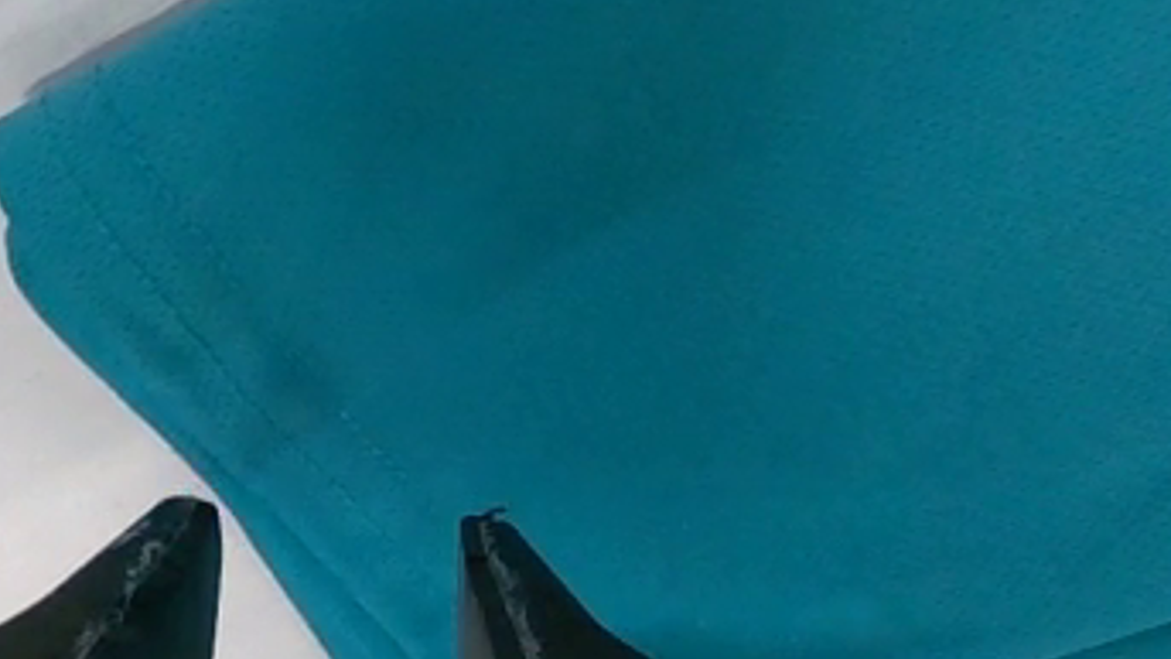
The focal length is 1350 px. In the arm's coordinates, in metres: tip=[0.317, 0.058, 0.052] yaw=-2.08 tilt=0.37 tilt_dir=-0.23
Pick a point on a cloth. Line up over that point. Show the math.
Cloth: pixel (872, 175)
Going straight down, the gripper lands at: (384, 381)
Offset right in the image ~ 0.058 m
Offset up in the image ~ 0.031 m
Image right, in the arm's axes = (cos(yaw), sin(yaw)) = (cos(-2.08), sin(-2.08)) = (-0.487, -0.873)
Image up, in the arm's axes = (-sin(yaw), cos(yaw)) = (0.873, -0.487)
Move = offset right * image right + offset up * image up = 0.058 * (-0.487, -0.873) + 0.031 * (0.873, -0.487) = (-0.001, -0.066) m
Target = tip + move = (0.317, 0.058) + (-0.001, -0.066) = (0.316, -0.008) m
Length of the move = sqrt((-0.001)**2 + (-0.066)**2) = 0.066 m
Already lined up (within 0.02 m)? 0.066 >= 0.02, so no
